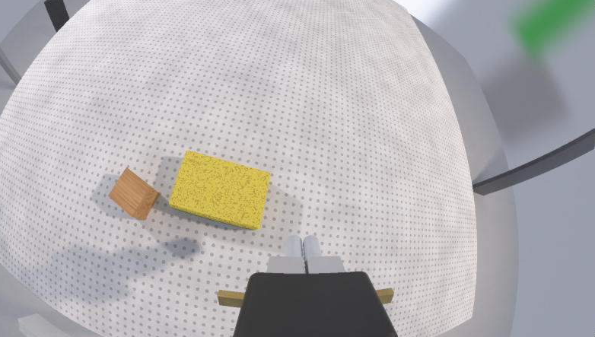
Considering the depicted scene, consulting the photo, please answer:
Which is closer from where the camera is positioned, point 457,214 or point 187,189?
point 187,189

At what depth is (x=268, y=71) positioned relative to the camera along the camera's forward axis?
33.9cm

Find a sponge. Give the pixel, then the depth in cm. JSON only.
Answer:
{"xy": [220, 190], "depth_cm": 22.3}

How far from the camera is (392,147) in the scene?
1.223 ft

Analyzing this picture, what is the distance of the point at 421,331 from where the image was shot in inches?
10.54

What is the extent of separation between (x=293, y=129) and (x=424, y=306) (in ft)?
1.285

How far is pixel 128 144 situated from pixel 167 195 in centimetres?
9.5

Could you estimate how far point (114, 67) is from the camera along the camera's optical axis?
24.6cm

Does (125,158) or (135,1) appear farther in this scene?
(135,1)

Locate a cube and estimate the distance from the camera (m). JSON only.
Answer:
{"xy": [134, 195], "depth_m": 0.179}

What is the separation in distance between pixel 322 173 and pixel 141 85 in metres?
0.314

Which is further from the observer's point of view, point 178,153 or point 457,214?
point 457,214

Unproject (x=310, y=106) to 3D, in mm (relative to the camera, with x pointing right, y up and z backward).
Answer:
(21, 102, -340)

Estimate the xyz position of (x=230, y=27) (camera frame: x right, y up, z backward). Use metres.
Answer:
(-0.133, 0.285, -0.352)

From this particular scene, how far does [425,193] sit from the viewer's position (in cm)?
36.8

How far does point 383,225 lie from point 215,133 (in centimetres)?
28.5

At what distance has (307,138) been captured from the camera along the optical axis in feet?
1.040

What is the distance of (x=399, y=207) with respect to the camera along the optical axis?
1.095ft

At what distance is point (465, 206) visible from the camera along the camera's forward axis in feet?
1.342
